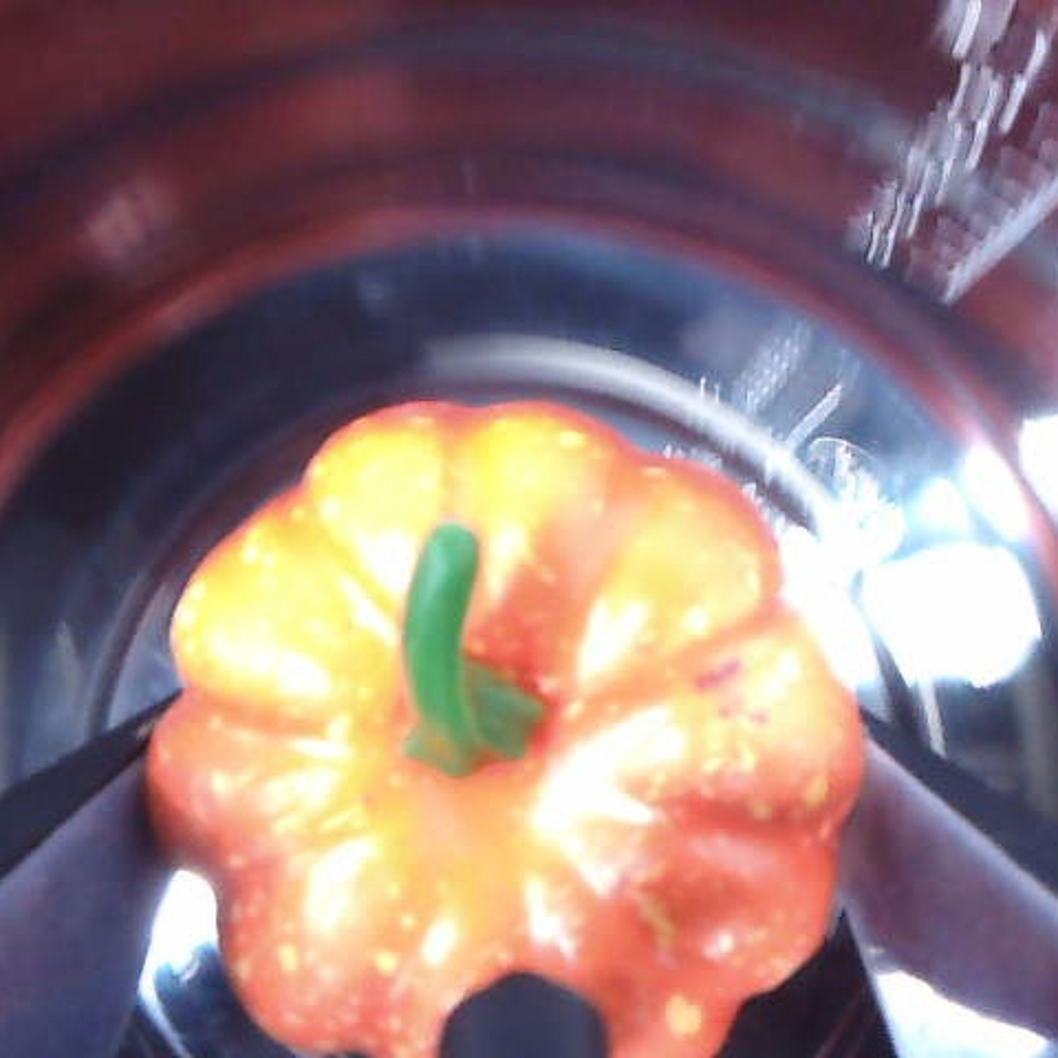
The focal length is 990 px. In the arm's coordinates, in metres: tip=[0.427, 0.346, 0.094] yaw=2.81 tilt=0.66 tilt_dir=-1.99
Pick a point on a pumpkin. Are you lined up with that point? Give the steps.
Pumpkin: at (501, 827)
Going straight down, the gripper lands at: (506, 717)
Error right in the picture ~ -0.004 m
Error up in the picture ~ -0.014 m
Picture right, in the arm's axes = (cos(yaw), sin(yaw)) = (cos(2.81), sin(2.81)) = (-0.946, 0.326)
Picture up, in the arm's axes = (-sin(yaw), cos(yaw)) = (-0.326, -0.946)
Move = error right * picture right + error up * picture up = -0.004 * (-0.946, 0.326) + (-0.014) * (-0.326, -0.946) = (0.008, 0.012) m
Target = tip + move = (0.427, 0.346) + (0.008, 0.012) = (0.435, 0.358) m
Distance to move = sqrt(0.008**2 + 0.012**2) = 0.014 m
Lined up (within 0.02 m)? 0.014 < 0.02, so yes
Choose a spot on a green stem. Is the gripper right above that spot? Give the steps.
Green stem: at (448, 664)
Going straight down, the gripper lands at: (506, 717)
Error right in the picture ~ -0.009 m
Error up in the picture ~ 0.000 m
Picture right, in the arm's axes = (cos(yaw), sin(yaw)) = (cos(2.81), sin(2.81)) = (-0.946, 0.326)
Picture up, in the arm's axes = (-sin(yaw), cos(yaw)) = (-0.326, -0.946)
Move = error right * picture right + error up * picture up = -0.009 * (-0.946, 0.326) + 0.000 * (-0.326, -0.946) = (0.009, -0.003) m
Target = tip + move = (0.427, 0.346) + (0.009, -0.003) = (0.436, 0.343) m
Distance to move = sqrt(0.009**2 + (-0.003)**2) = 0.009 m
Lined up (within 0.02 m)? 0.009 < 0.02, so yes
